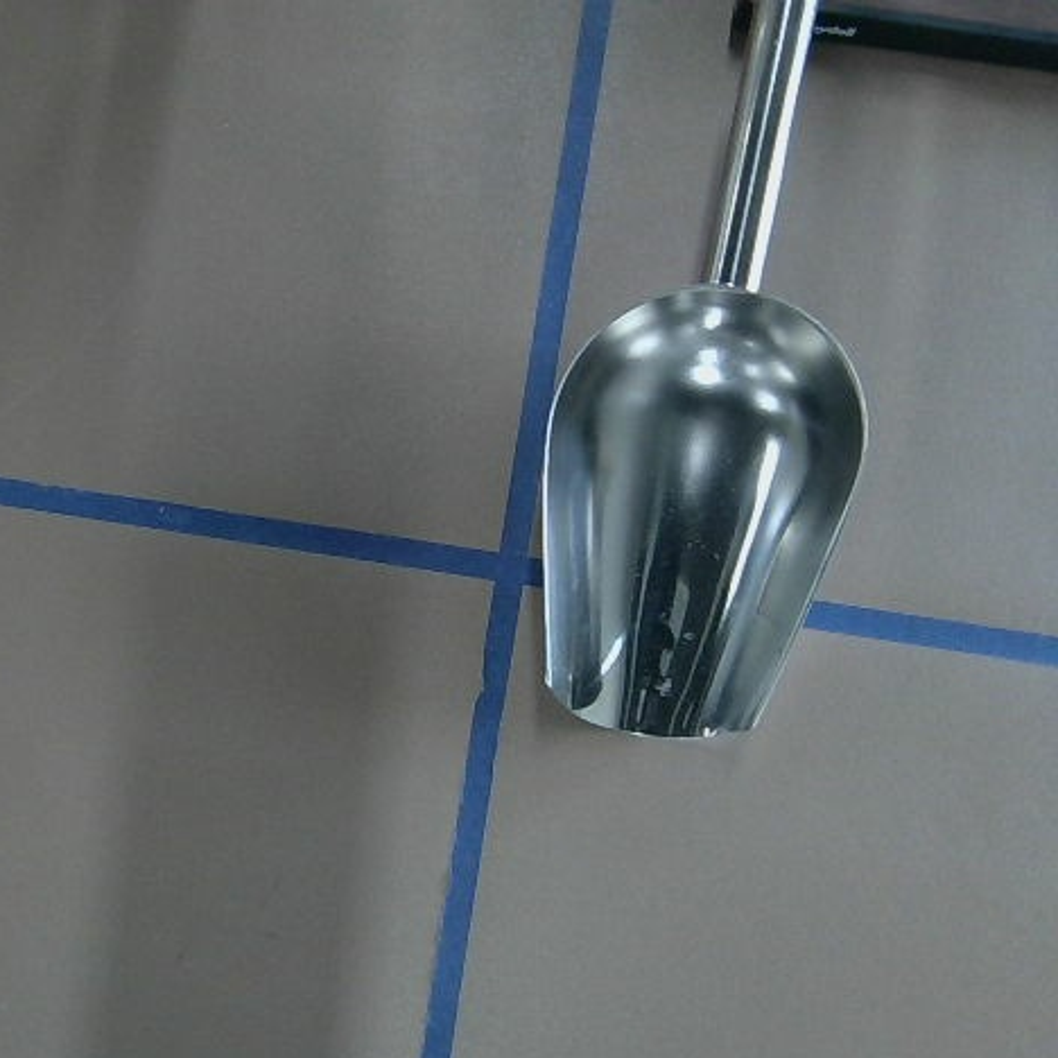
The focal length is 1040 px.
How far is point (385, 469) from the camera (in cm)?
37.0
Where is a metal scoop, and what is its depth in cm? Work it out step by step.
Position in the image: (704, 532)
Edges: (603, 328), (866, 416)
Span in the image = √((866 − 603)² + (416 − 328)²) = 277 px
Physical span ≈ 8.4 cm
Distance = focal length × physical span / span in the image = 1040 × 8.4 / 277 = 31.5 cm
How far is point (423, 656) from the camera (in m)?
0.365
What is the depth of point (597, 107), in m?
0.374
